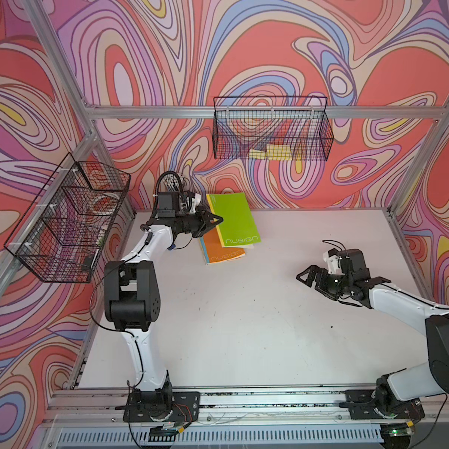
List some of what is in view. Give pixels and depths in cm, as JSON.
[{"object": "yellow sticky notes", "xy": [282, 152], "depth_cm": 83.8}]
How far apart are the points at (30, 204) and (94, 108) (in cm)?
40.4
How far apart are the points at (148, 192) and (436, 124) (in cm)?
112.1
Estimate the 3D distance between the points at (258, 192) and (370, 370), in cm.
77.1
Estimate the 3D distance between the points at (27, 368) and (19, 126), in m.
0.598
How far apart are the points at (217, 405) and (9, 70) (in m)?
0.983
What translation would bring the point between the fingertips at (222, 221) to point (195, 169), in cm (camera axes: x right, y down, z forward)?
-12.5, -21.6, 17.5
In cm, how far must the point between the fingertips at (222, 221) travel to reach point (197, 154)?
31.6
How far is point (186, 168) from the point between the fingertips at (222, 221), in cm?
32.8
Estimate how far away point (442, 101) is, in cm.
89.9
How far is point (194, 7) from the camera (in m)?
0.725
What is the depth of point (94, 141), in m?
0.949
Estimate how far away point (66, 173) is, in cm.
78.9
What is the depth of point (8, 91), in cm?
63.4
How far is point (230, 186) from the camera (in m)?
1.169
